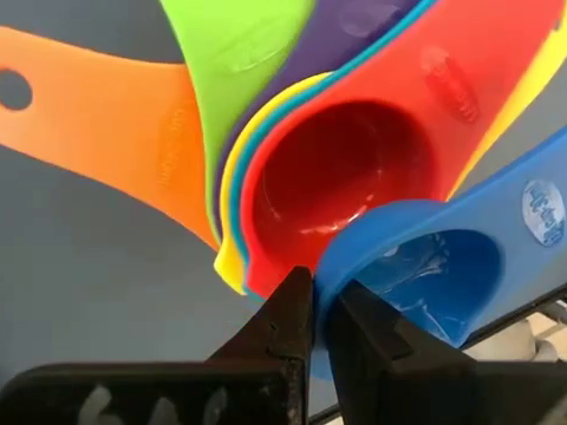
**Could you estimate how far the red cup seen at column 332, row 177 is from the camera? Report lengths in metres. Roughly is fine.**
0.12 metres.

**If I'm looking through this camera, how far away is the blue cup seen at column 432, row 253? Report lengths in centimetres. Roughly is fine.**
Around 11 centimetres.

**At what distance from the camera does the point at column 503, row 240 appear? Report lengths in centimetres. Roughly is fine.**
The depth is 9 centimetres.

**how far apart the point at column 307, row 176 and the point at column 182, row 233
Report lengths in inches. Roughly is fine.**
About 3 inches, straight-line.

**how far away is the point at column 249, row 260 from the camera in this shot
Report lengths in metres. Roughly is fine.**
It's about 0.11 metres away.

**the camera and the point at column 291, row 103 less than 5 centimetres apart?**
no

